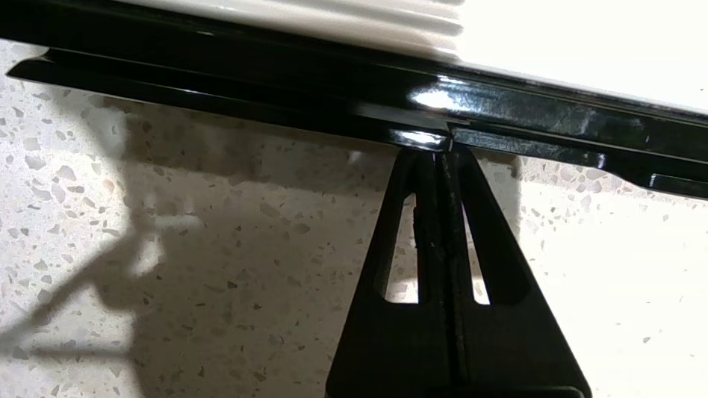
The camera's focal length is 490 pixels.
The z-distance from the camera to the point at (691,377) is 18.2 cm.
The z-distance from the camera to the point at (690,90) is 8.3 cm.
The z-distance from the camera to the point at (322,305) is 17.3 cm.
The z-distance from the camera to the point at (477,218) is 10.6 cm.
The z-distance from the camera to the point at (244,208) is 16.3 cm.
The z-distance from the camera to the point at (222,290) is 17.1 cm.
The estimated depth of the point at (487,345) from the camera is 7.6 cm.
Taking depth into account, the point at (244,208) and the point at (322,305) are 4.3 cm apart.
